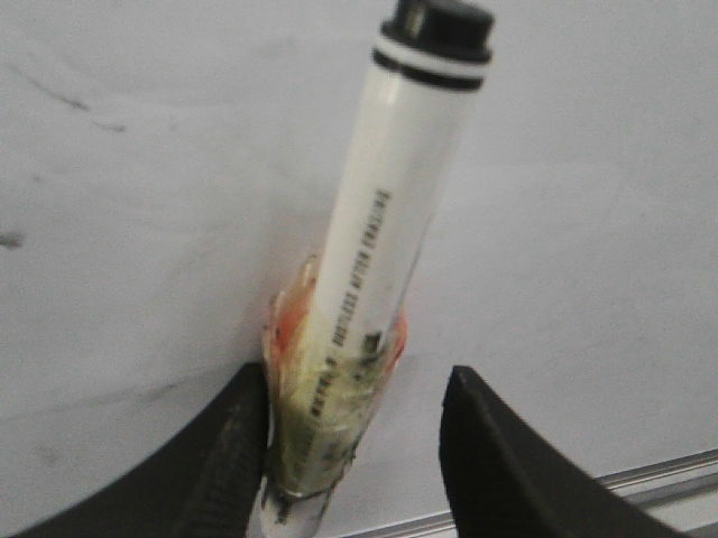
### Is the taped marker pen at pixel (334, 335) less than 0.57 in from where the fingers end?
nope

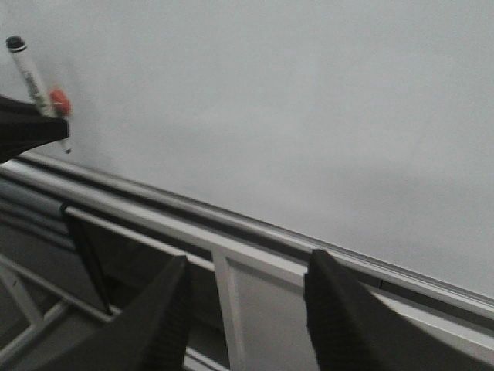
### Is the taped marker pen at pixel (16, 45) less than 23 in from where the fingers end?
yep

